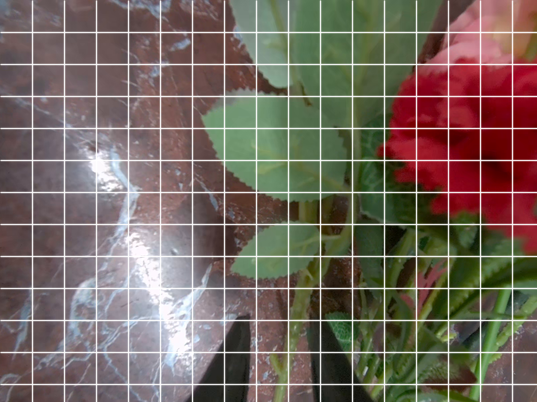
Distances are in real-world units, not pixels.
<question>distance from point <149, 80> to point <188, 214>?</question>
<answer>54 mm</answer>
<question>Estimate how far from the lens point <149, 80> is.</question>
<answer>92 mm</answer>
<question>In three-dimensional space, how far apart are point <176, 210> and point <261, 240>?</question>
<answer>47 mm</answer>
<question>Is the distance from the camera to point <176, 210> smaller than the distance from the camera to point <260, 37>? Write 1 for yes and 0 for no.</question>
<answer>0</answer>
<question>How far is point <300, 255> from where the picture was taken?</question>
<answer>79 mm</answer>
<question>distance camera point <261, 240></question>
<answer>80 mm</answer>
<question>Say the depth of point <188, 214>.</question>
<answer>106 mm</answer>
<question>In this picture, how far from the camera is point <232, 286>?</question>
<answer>116 mm</answer>
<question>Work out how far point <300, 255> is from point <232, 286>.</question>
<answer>53 mm</answer>
